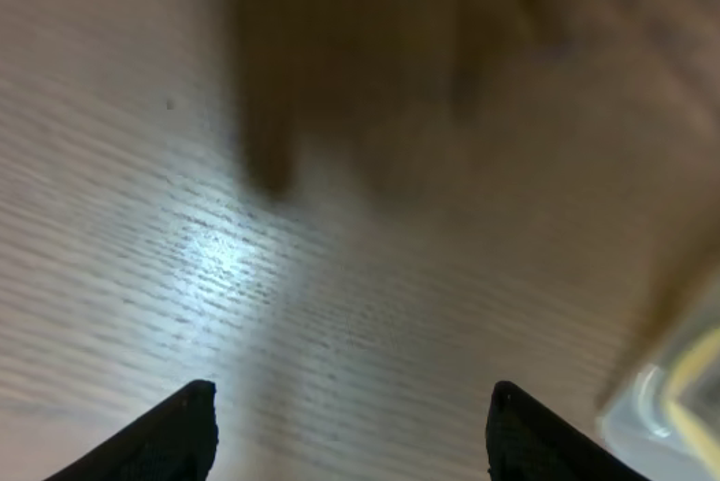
Quick sanity check: is the container at pixel (705, 391) closer than 0.29m to the end effector tips?
Answer: Yes
